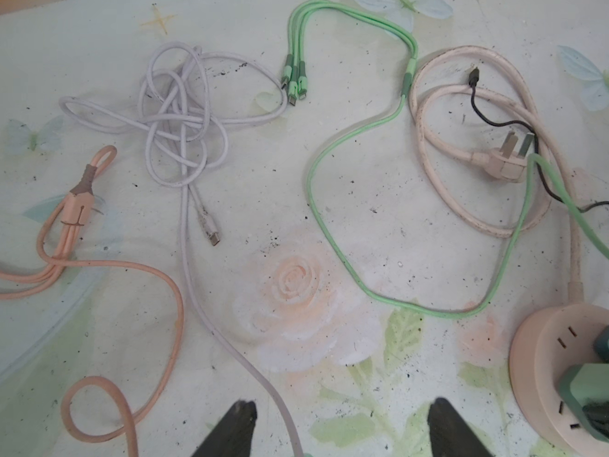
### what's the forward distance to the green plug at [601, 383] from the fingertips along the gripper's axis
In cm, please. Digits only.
7.0

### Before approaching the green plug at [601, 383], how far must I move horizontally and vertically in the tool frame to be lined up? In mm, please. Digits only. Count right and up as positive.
(159, -69)

